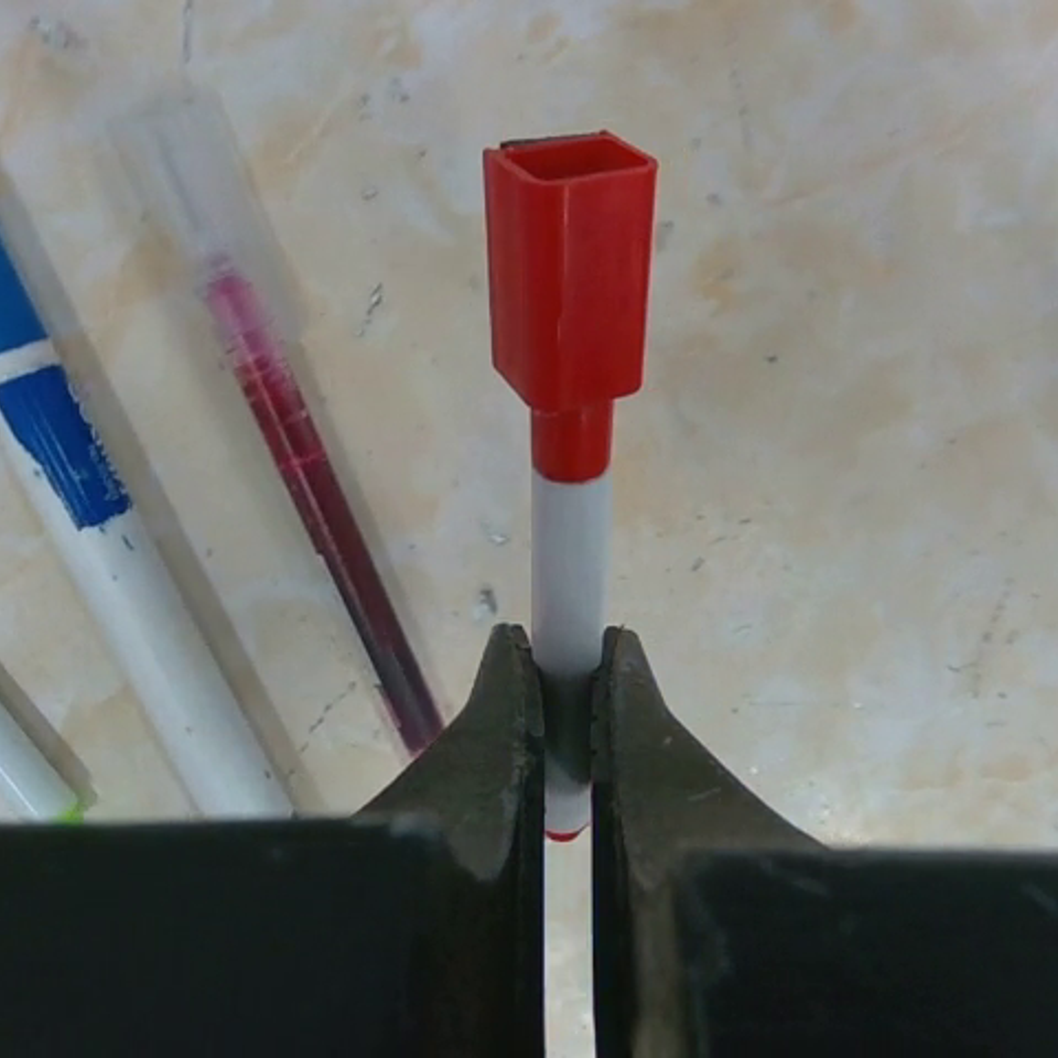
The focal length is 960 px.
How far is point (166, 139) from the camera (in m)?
0.17
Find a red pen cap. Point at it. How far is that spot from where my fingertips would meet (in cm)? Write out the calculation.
Where the fingertips would meet: pixel (575, 653), depth: about 14.9 cm
Red pen cap: pixel (569, 186), depth: about 8.1 cm
Ahead = object depth - fingertip depth = 8.1 - 14.9 = -6.8 cm
Right of the fingertips: about 0.0 cm
Down from the fingertips: about -4.9 cm
Distance = sqrt(ahead^2 + right^2 + down^2) = sqrt((-6.8)^2 + 0.0^2 + (-4.9)^2) = 8.4 cm
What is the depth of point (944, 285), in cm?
21.8
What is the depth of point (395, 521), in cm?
19.4
